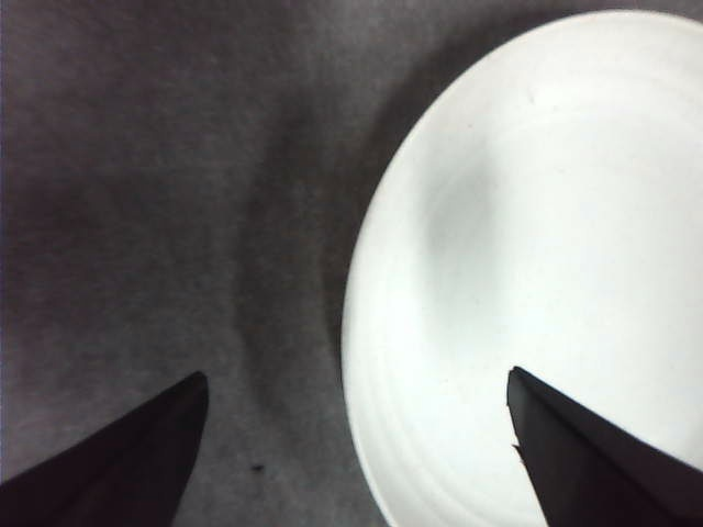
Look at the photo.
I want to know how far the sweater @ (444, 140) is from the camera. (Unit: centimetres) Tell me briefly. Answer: I can't spot any sweater.
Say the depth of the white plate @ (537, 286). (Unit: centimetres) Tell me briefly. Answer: Roughly 18 cm.
